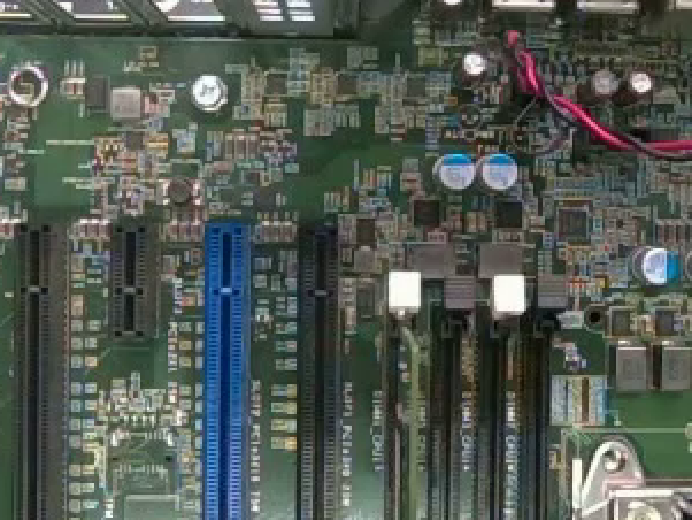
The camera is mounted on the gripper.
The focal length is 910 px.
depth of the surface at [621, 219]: 20.8 cm.
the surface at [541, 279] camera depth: 19.0 cm.
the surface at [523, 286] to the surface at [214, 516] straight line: 8.5 cm.
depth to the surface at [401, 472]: 20.8 cm.
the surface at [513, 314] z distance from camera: 19.2 cm.
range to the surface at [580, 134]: 20.7 cm.
